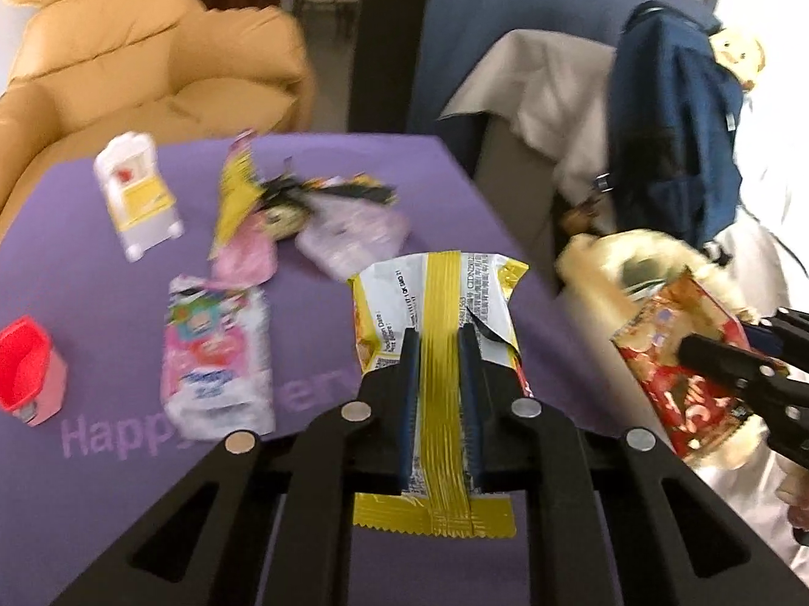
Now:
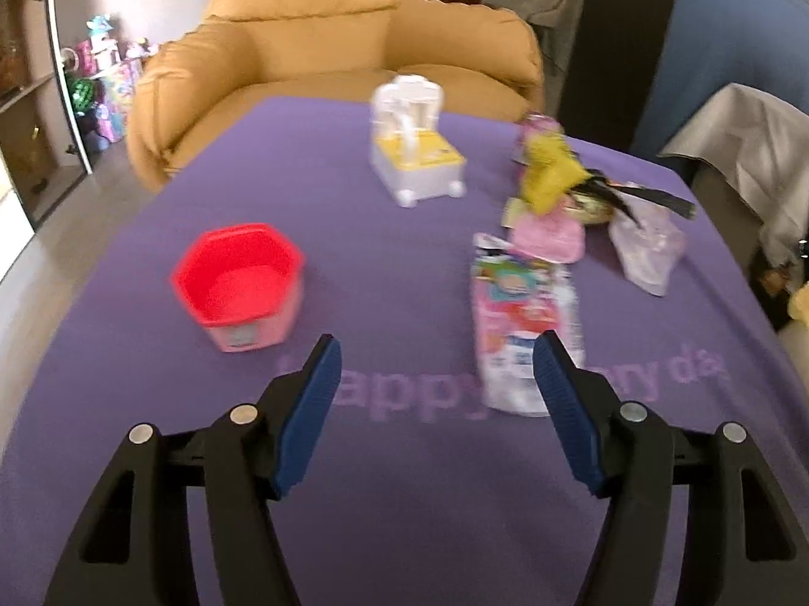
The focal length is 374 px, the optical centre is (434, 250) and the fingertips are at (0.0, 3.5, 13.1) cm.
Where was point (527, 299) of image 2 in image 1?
[210, 334]
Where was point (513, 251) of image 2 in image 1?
[206, 286]
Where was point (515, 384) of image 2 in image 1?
[198, 416]
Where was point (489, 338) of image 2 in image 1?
[173, 380]
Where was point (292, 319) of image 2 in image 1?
[63, 389]
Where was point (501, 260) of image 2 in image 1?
[196, 298]
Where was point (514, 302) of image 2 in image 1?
[198, 340]
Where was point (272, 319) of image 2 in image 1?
[40, 395]
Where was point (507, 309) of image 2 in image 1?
[192, 348]
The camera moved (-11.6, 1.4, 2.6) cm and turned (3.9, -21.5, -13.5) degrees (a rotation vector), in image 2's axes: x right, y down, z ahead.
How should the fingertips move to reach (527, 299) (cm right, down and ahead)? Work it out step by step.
Match in image 1: (210, 334)
Lens distortion: too large to triangulate
Depth by eye ≈ 20.0 cm
Right of the camera = (x - centre x) · depth / focal length = (527 - 434) · 20.0 / 374 = 5.0 cm
Down from the camera = (y - centre y) · depth / focal length = (299 - 250) · 20.0 / 374 = 2.6 cm
From the fingertips = (right, down, depth) - fingertips = (5.0, 2.6, 20.0) - (0.0, 3.5, 13.1) = (5.0, -0.9, 6.9) cm
Between the fingers? no
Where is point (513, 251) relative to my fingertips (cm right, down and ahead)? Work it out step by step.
Match in image 1: (206, 286)
Lens distortion: too large to triangulate
Depth by eye ≈ 23.0 cm
Right of the camera = (x - centre x) · depth / focal length = (513 - 434) · 23.0 / 374 = 4.9 cm
Down from the camera = (y - centre y) · depth / focal length = (251 - 250) · 23.0 / 374 = 0.1 cm
From the fingertips = (right, down, depth) - fingertips = (4.9, 0.1, 23.0) - (0.0, 3.5, 13.1) = (4.9, -3.4, 9.9) cm
Between the fingers? no
